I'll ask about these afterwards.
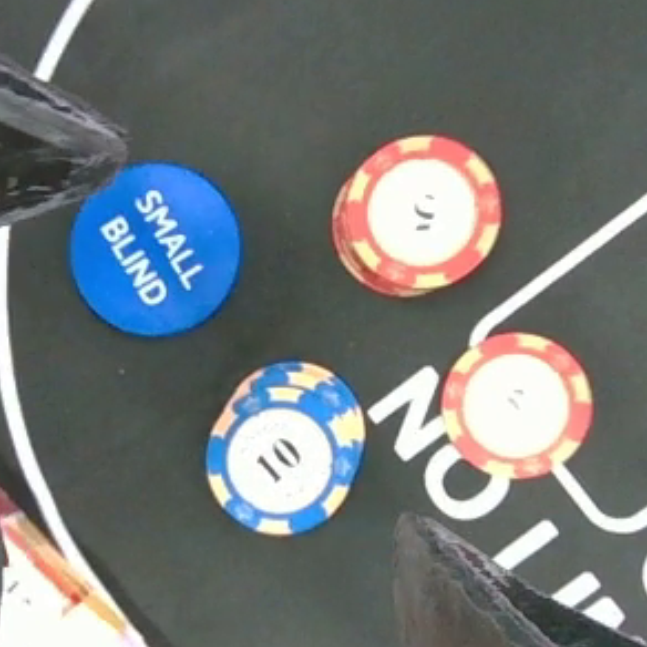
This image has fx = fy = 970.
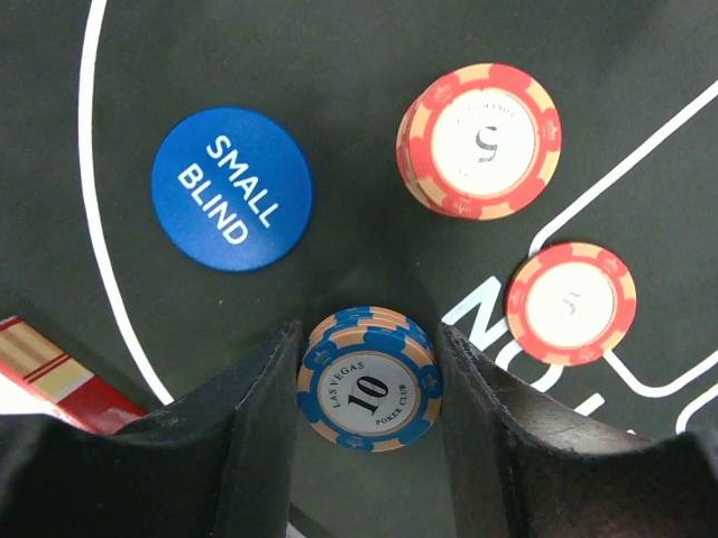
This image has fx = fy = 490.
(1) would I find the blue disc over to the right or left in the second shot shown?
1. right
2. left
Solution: 2
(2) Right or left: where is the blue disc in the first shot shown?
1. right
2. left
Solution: 2
